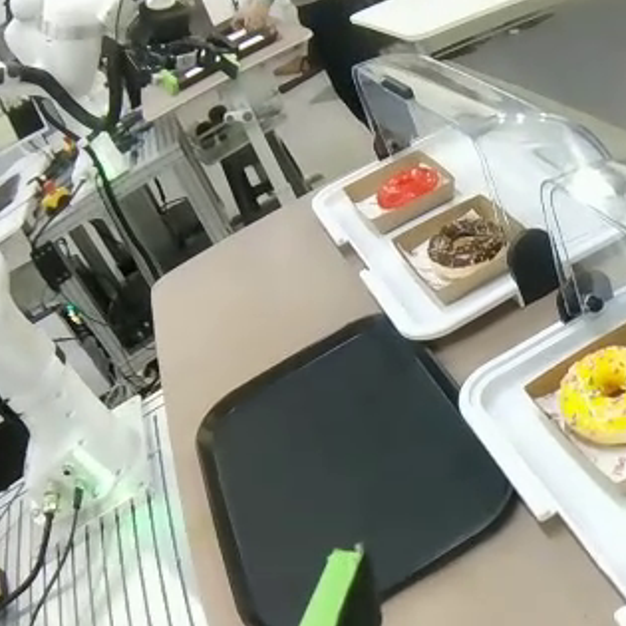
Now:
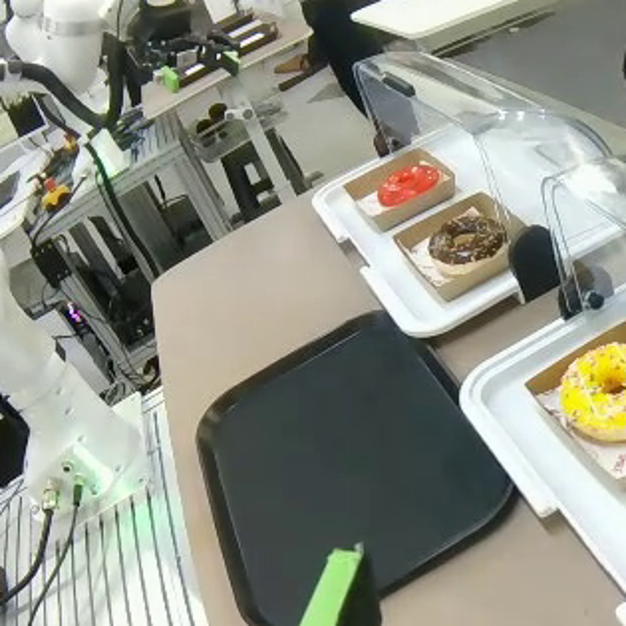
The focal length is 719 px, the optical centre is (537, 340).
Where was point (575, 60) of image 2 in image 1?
[574, 62]
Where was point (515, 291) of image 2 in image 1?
[514, 294]
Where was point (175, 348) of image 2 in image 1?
[175, 351]
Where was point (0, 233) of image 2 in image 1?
[0, 236]
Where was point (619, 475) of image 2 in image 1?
[618, 479]
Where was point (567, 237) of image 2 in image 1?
[566, 240]
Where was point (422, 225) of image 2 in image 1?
[421, 228]
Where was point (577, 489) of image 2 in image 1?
[576, 493]
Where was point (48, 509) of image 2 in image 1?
[49, 512]
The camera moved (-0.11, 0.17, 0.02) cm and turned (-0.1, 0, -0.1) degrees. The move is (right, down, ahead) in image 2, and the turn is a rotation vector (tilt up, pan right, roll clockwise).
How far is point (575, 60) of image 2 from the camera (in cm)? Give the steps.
In image 1: (574, 62)
Lens distortion: too large to triangulate
Estimated depth ~ 369.5 cm
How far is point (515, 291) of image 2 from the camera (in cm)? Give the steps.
In image 1: (514, 294)
Lens distortion: small
Without the rotation = (514, 294) rotated by (0.1, 0, 0.1) degrees = (514, 293)
Disparity in y = 293 - 291 = 2 px, too small to triangulate
Estimated depth ~ 73.3 cm
